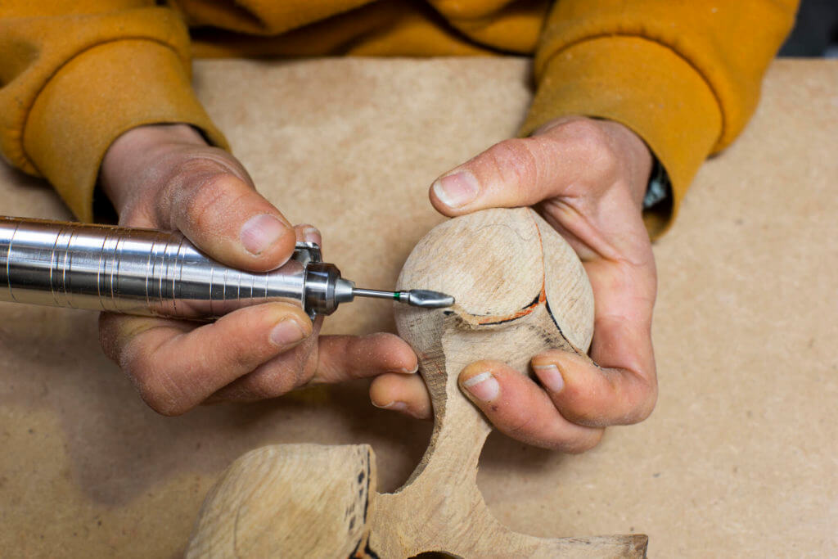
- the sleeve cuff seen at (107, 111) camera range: 51.6 centimetres
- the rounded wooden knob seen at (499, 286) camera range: 41.3 centimetres
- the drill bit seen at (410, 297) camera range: 40.5 centimetres
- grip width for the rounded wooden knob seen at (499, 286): 7.9 centimetres
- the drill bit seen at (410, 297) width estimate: 0.6 centimetres
